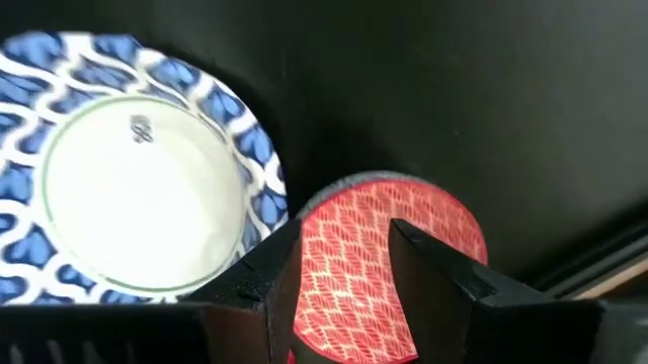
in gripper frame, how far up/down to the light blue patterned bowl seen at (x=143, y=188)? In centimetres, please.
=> The up/down move of the end effector in its own frame that lines it up with the light blue patterned bowl seen at (x=143, y=188) is 2.3 cm down.
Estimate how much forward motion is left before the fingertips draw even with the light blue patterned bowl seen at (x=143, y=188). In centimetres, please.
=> The forward distance from the fingertips along the tool axis to the light blue patterned bowl seen at (x=143, y=188) is 10.0 cm.
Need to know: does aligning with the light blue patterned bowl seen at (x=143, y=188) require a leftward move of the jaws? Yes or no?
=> yes
